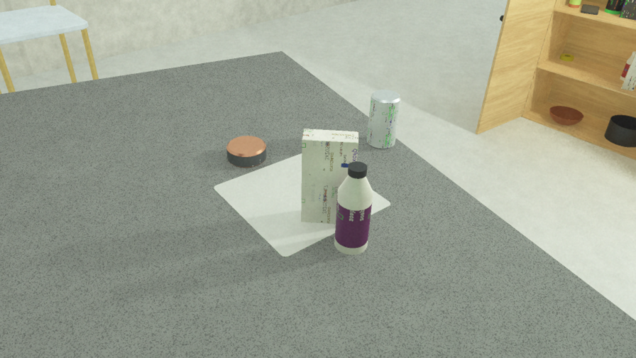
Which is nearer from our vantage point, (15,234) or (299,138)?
(15,234)

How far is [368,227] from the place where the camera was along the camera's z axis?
31.67 inches

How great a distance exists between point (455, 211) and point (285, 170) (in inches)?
13.96

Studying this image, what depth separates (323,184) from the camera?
2.739 ft

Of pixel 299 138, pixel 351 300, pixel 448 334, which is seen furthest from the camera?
pixel 299 138

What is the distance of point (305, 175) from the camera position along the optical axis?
82.7 cm

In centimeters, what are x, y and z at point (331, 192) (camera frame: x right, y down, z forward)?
(2.4, 2.4, 84.4)

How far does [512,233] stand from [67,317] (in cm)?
74.5

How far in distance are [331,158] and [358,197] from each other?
0.293 ft

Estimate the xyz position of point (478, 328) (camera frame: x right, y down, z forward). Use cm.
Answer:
(23.3, 21.7, 70.1)

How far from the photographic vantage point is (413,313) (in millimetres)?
720

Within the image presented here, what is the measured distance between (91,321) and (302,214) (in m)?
0.37

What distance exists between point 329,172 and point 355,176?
0.08m

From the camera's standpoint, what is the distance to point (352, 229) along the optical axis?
2.589 ft

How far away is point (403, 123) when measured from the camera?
2.54 m

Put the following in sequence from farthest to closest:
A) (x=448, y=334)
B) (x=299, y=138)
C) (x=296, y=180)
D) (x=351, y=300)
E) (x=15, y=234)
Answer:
(x=299, y=138) > (x=296, y=180) > (x=15, y=234) > (x=351, y=300) > (x=448, y=334)

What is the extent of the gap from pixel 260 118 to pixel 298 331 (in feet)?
2.15

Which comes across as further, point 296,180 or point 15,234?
point 296,180

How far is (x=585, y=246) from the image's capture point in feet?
5.85

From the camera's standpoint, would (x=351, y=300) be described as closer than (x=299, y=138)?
Yes

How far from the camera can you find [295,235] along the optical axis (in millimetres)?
855

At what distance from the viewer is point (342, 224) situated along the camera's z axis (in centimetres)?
79.2

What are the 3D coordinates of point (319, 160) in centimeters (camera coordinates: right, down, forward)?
(0.3, -3.0, 80.9)
